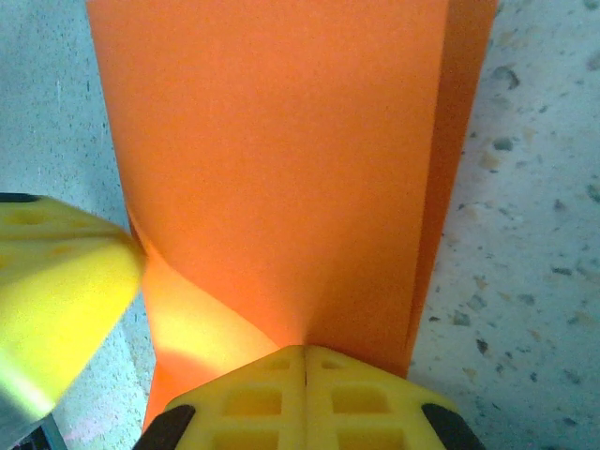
| estimated depth of the spot at [261, 76] | 8.6 centimetres |
| less depth (the spot at [428, 414] vs the spot at [65, 338]) | the spot at [428, 414] |
| the spot at [304, 420] depth value | 5.9 centimetres |
| est. distance the spot at [442, 130] to the spot at [65, 338] | 8.9 centimetres |
| closer to camera (the spot at [442, 130] vs the spot at [160, 355]) | the spot at [442, 130] |
| the spot at [141, 375] depth from viewpoint | 18.2 centimetres |
| the spot at [304, 420] distance from the spot at [428, 414] | 2.1 centimetres |
